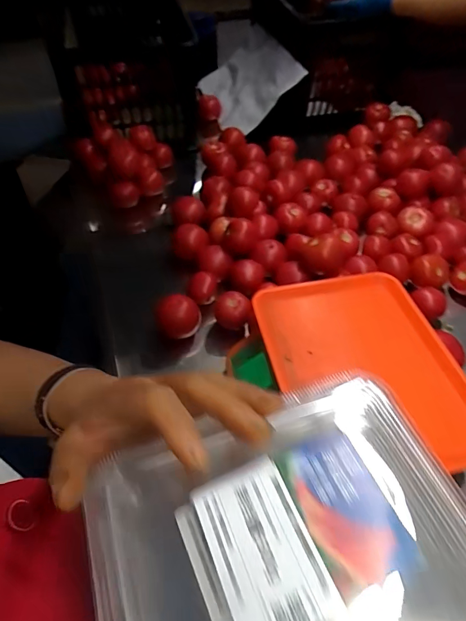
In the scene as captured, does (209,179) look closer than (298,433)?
No

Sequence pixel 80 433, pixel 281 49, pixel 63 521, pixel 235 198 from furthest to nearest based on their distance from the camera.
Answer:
pixel 281 49
pixel 235 198
pixel 63 521
pixel 80 433

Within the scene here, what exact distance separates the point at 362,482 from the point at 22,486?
0.666 ft

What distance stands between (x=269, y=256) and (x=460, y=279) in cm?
34.5

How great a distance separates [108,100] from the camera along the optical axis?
96.1 centimetres

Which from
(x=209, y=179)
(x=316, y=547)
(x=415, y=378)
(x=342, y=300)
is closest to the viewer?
(x=316, y=547)

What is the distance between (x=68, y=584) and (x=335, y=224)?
2.324ft

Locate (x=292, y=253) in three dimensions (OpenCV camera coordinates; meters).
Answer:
(0.108, -0.103, 0.695)

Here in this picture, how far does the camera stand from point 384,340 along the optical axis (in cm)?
52.1

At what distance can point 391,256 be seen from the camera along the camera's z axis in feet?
2.294

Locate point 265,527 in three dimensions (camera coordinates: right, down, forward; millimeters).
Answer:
(14, 91, 162)

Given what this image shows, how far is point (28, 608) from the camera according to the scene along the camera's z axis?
0.208m

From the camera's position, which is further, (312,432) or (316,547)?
(312,432)

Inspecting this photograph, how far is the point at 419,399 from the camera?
1.568 ft

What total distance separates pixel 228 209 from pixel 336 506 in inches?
27.12

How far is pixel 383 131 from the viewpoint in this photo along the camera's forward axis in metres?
1.049

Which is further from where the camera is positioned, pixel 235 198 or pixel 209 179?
pixel 209 179

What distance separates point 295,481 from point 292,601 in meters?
0.043

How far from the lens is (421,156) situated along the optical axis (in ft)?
2.945

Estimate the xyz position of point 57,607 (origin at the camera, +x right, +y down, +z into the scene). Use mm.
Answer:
(-98, 166, 215)

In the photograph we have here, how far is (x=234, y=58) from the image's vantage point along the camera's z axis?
1341 mm

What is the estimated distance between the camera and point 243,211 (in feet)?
2.507

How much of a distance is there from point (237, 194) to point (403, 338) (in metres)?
0.412
